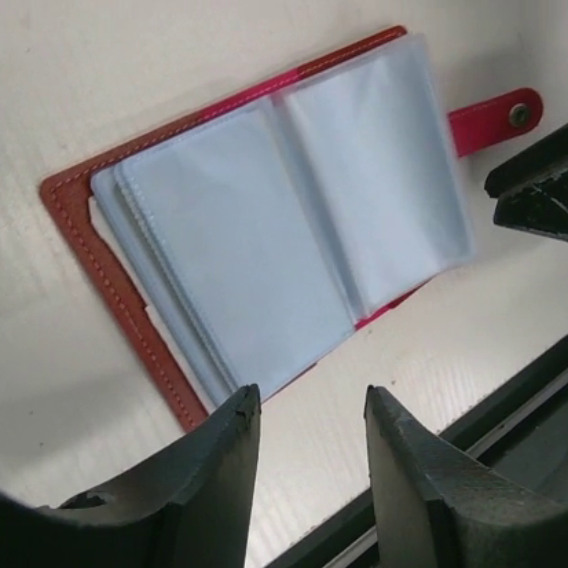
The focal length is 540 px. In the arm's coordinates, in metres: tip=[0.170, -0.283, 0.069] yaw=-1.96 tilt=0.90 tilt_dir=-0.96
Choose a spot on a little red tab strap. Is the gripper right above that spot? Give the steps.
Little red tab strap: at (510, 114)
Going straight down, the gripper lands at: (227, 363)
Error right in the picture ≈ 0.137 m
Error up in the picture ≈ 0.101 m
Picture right, in the arm's axes = (cos(yaw), sin(yaw)) = (cos(-1.96), sin(-1.96)) = (-0.379, -0.925)
Picture up, in the arm's axes = (-sin(yaw), cos(yaw)) = (0.925, -0.379)
Move = error right * picture right + error up * picture up = 0.137 * (-0.379, -0.925) + 0.101 * (0.925, -0.379) = (0.042, -0.165) m
Target = tip + move = (0.170, -0.283) + (0.042, -0.165) = (0.212, -0.448) m
Length of the move = sqrt(0.042^2 + (-0.165)^2) = 0.170 m
Lined up (within 0.02 m)? 0.170 >= 0.02, so no
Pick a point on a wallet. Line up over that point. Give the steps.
Wallet: at (245, 234)
Going straight down, the gripper lands at: (227, 363)
Error right in the picture ≈ 0.007 m
Error up in the picture ≈ 0.045 m
Picture right, in the arm's axes = (cos(yaw), sin(yaw)) = (cos(-1.96), sin(-1.96)) = (-0.379, -0.925)
Picture up, in the arm's axes = (-sin(yaw), cos(yaw)) = (0.925, -0.379)
Move = error right * picture right + error up * picture up = 0.007 * (-0.379, -0.925) + 0.045 * (0.925, -0.379) = (0.039, -0.024) m
Target = tip + move = (0.170, -0.283) + (0.039, -0.024) = (0.209, -0.307) m
Length of the move = sqrt(0.039^2 + (-0.024)^2) = 0.046 m
Already lined up (within 0.02 m)? 0.046 >= 0.02, so no
